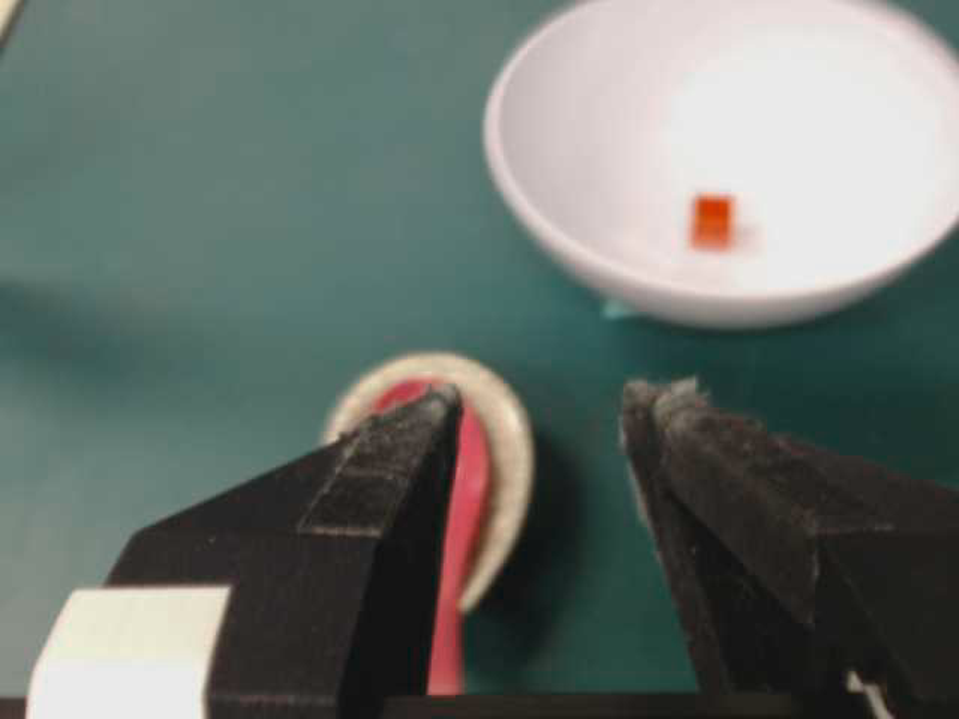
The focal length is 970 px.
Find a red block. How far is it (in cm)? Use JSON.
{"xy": [712, 220], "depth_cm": 34.1}
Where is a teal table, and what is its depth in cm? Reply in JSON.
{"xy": [209, 196], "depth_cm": 40.4}
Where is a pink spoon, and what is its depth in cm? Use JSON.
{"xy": [466, 495], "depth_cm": 29.1}
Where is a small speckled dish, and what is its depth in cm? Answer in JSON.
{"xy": [510, 451], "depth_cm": 29.3}
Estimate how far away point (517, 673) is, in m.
0.28
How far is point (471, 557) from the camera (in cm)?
28.0
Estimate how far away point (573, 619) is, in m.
0.28
